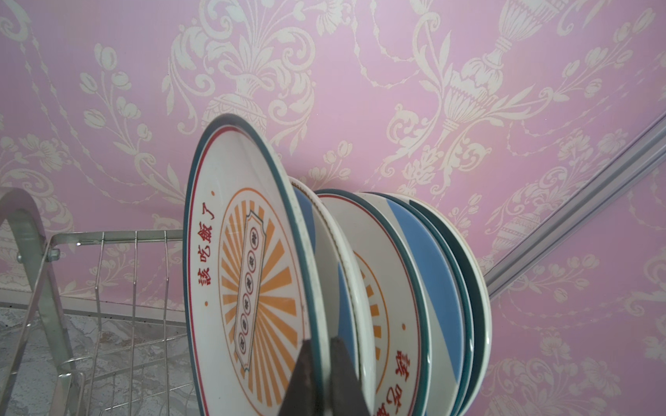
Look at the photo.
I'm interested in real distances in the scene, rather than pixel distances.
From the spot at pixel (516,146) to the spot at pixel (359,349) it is 439 millimetres.
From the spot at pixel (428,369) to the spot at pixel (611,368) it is 508 millimetres.
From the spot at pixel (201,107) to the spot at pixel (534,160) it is 512 millimetres.
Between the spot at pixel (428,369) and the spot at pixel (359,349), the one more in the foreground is the spot at pixel (359,349).
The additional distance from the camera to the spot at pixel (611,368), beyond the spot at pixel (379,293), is 251 millimetres.
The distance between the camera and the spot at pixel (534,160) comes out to 445 millimetres.
